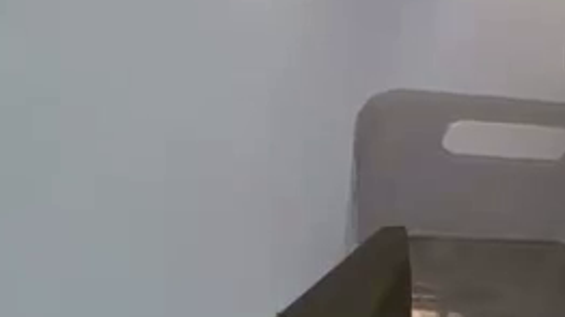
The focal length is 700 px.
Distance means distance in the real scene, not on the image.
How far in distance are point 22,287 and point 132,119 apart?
0.318 ft

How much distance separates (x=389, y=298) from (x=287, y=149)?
270mm

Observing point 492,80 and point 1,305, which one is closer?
point 1,305

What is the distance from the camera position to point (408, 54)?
0.409 m

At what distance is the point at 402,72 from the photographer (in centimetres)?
39.8

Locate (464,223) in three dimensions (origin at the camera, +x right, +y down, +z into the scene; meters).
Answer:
(0.083, 0.030, 0.314)

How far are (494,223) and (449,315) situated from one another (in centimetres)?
5.1

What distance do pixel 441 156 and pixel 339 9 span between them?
17.6 cm

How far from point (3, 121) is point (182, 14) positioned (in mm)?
115

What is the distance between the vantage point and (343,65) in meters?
0.397

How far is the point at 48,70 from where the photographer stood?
37.4 cm

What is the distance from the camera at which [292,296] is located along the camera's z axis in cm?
29.4

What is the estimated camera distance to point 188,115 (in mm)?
360

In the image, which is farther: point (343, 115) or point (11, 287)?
point (343, 115)

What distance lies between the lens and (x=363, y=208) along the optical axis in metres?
0.294

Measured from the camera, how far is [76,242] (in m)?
0.305

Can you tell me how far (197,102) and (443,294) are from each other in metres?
0.156

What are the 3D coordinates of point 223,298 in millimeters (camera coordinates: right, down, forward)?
(-22, 55, 291)

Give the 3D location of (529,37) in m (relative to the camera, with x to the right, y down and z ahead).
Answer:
(0.159, -0.079, 0.435)

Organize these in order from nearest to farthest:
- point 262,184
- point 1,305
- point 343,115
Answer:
point 1,305, point 262,184, point 343,115

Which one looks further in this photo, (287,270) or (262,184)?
(262,184)

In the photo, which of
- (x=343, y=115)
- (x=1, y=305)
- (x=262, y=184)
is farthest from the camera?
(x=343, y=115)

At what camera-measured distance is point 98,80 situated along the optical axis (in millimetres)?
371
